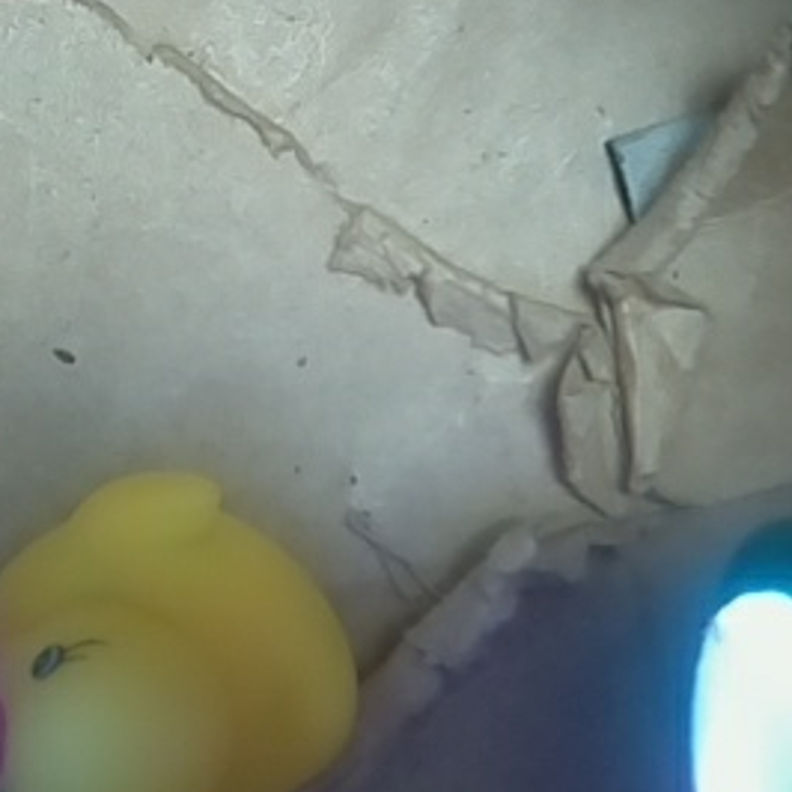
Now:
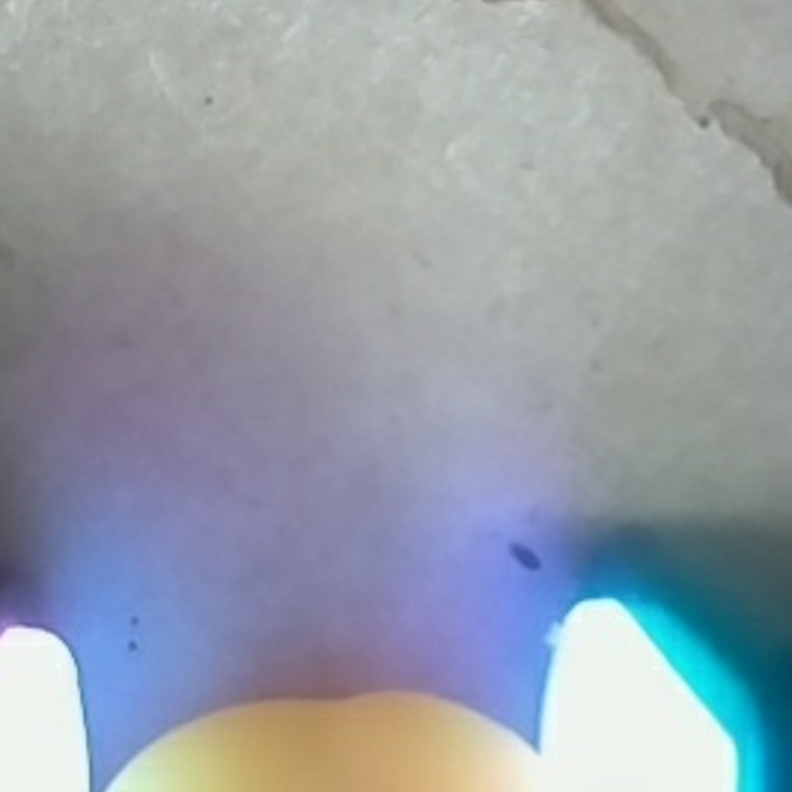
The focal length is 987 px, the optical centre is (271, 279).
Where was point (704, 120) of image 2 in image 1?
[149, 57]
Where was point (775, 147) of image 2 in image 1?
[198, 70]
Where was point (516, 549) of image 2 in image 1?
[58, 351]
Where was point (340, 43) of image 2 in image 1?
out of view
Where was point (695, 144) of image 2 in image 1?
[145, 74]
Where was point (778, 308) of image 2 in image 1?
[212, 173]
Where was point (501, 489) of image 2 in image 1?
[41, 309]
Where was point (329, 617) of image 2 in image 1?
out of view
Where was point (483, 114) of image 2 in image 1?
[3, 69]
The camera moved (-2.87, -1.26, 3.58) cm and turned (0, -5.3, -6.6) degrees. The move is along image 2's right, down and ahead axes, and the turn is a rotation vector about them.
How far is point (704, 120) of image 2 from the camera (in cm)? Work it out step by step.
Same point in image 1: (149, 57)
Lens distortion: small
Corrected for the turn = (149, 57) rotated by (0, 5.3, 6.6) degrees = (267, 51)
Parallax in x = 267 - 704 = -437 px
Pixels from centre = 267 - 271 = -4 px
Depth = (focal length * move right - pixels from centre * move ahead) / parallax = (987 * (-2.87) - (-4) * 3.58) / (-437) = (-2832.69 - (-14.32)) / (-437) = -2818.37 / (-437) = 6.4 cm
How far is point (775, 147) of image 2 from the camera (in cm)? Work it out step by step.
Same point in image 1: (198, 70)
Lens distortion: too large to triangulate
Depth: about 6.3 cm
